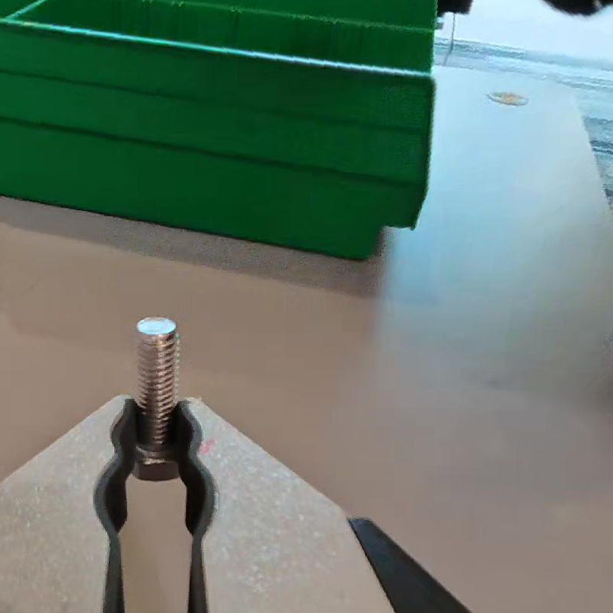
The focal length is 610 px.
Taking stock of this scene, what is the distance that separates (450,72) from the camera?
2.513ft

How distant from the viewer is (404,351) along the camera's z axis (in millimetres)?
336

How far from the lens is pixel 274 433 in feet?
0.874

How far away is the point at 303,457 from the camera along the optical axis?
258mm

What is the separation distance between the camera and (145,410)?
0.128m

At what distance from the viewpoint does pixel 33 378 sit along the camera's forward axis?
0.870 ft
